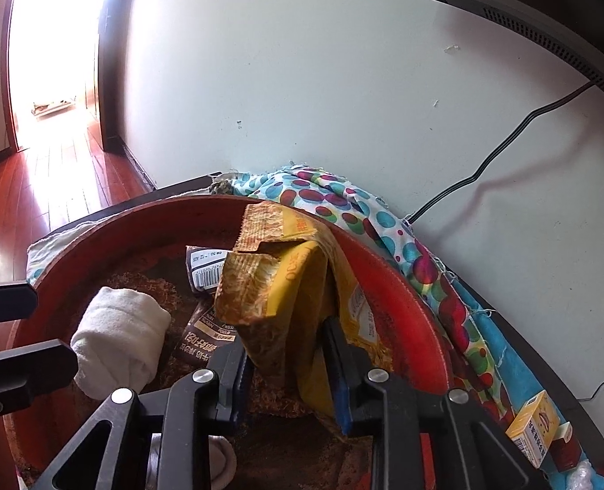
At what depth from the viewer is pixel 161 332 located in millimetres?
155

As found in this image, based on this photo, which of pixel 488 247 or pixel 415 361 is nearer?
pixel 415 361

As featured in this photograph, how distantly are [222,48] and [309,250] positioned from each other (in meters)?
0.634

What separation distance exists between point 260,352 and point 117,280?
0.612 feet

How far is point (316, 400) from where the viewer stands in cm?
9.6

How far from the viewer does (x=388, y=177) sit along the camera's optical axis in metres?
0.363

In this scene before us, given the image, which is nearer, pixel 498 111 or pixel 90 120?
pixel 498 111

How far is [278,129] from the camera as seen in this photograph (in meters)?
0.474

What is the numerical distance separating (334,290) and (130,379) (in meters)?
0.133

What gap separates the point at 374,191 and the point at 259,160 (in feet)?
0.865

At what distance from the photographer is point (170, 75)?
697mm

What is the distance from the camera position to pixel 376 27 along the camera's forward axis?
0.910 feet

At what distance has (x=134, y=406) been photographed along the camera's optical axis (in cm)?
5.7

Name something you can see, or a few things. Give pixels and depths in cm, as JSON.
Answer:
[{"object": "yellow snack bag", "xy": [290, 290], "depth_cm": 8.4}, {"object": "red tray", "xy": [401, 290], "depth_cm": 22.7}]

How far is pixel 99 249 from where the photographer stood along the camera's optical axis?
0.623ft

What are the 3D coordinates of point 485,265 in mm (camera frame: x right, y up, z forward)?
(241, -25, 300)

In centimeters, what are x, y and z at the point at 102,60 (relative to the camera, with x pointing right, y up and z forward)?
(-121.8, 117.6, 105.9)

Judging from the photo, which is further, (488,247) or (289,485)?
(488,247)
